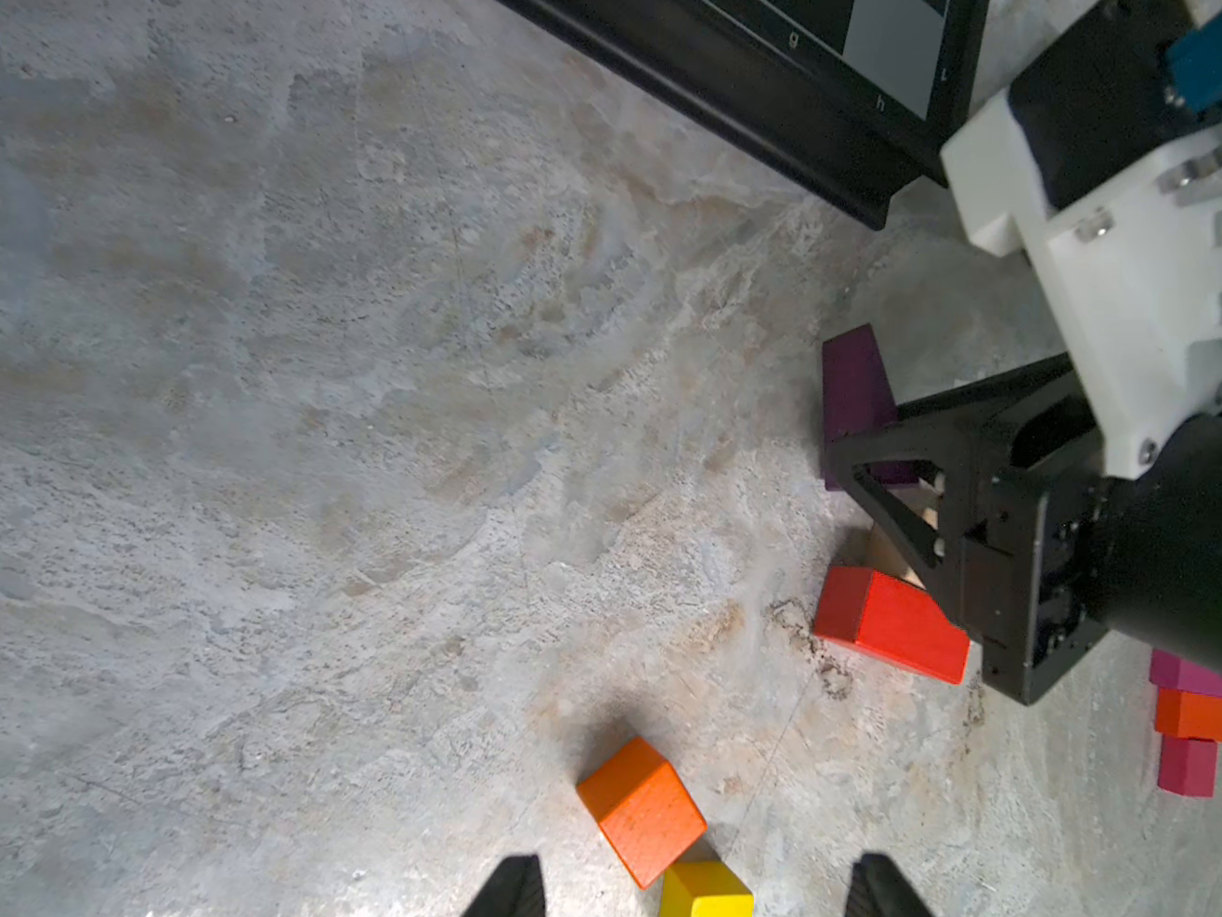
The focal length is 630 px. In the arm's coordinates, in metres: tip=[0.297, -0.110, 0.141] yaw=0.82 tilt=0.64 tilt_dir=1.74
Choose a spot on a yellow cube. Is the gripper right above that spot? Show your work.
Yellow cube: at (705, 907)
Going straight down, the gripper lands at: (533, 694)
Error right in the picture ≈ 0.055 m
Error up in the picture ≈ -0.071 m
Picture right, in the arm's axes = (cos(yaw), sin(yaw)) = (cos(0.82), sin(0.82)) = (0.682, 0.731)
Picture up, in the arm's axes = (-sin(yaw), cos(yaw)) = (-0.731, 0.682)
Move = error right * picture right + error up * picture up = 0.055 * (0.682, 0.731) + (-0.071) * (-0.731, 0.682) = (0.089, -0.008) m
Goal = tip + move = (0.297, -0.110) + (0.089, -0.008) = (0.386, -0.118) m
Distance to move = sqrt(0.089^2 + (-0.008)^2) = 0.089 m
Lined up (within 0.02 m)? 0.089 >= 0.02, so no
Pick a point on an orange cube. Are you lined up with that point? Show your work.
Orange cube: at (637, 799)
Going straight down, the gripper lands at: (533, 694)
Error right in the picture ≈ 0.028 m
Error up in the picture ≈ -0.029 m
Picture right, in the arm's axes = (cos(yaw), sin(yaw)) = (cos(0.82), sin(0.82)) = (0.682, 0.731)
Picture up, in the arm's axes = (-sin(yaw), cos(yaw)) = (-0.731, 0.682)
Move = error right * picture right + error up * picture up = 0.028 * (0.682, 0.731) + (-0.029) * (-0.731, 0.682) = (0.040, 0.001) m
Goal = tip + move = (0.297, -0.110) + (0.040, 0.001) = (0.337, -0.109) m
Distance to move = sqrt(0.040^2 + 0.001^2) = 0.040 m
Lined up (within 0.02 m)? 0.040 >= 0.02, so no
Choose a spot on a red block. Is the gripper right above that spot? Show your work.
Red block: at (884, 617)
Going straight down, the gripper lands at: (533, 694)
Error right in the picture ≈ 0.134 m
Error up in the picture ≈ 0.020 m
Picture right, in the arm's axes = (cos(yaw), sin(yaw)) = (cos(0.82), sin(0.82)) = (0.682, 0.731)
Picture up, in the arm's axes = (-sin(yaw), cos(yaw)) = (-0.731, 0.682)
Move = error right * picture right + error up * picture up = 0.134 * (0.682, 0.731) + 0.020 * (-0.731, 0.682) = (0.077, 0.112) m
Goal = tip + move = (0.297, -0.110) + (0.077, 0.112) = (0.374, 0.002) m
Distance to move = sqrt(0.077^2 + 0.112^2) = 0.136 m
Lined up (within 0.02 m)? 0.136 >= 0.02, so no
